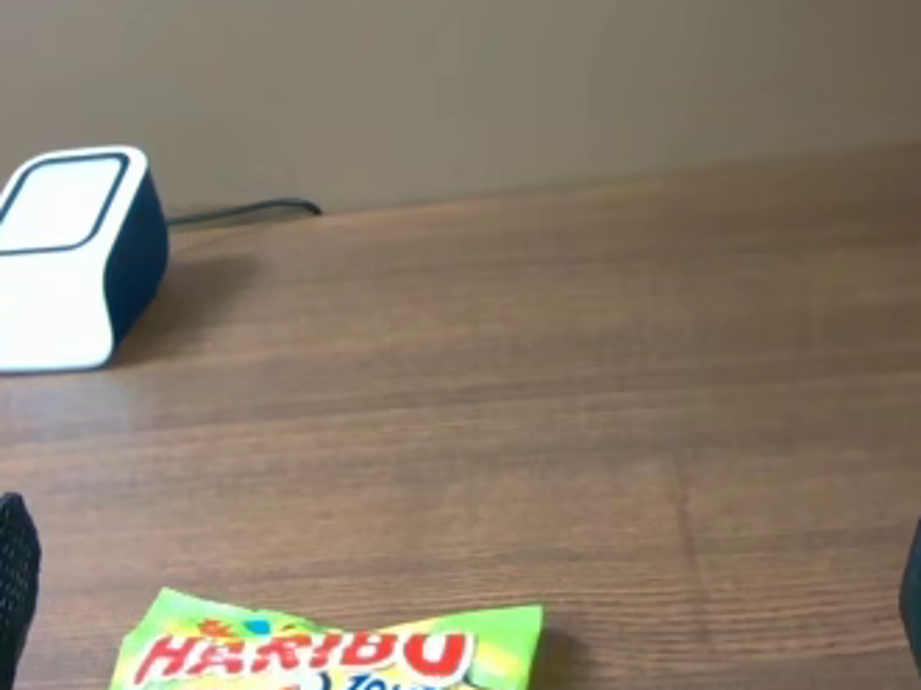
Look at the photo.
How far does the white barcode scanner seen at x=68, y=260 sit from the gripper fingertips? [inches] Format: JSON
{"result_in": 17.4}
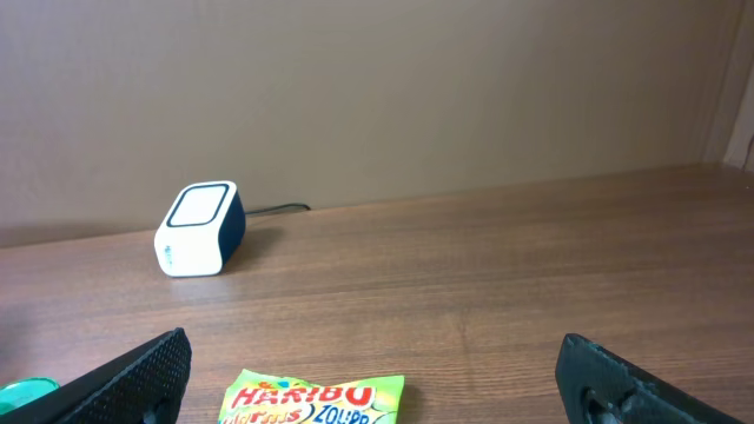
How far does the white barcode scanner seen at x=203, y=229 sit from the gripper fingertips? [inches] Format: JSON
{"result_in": 17.4}
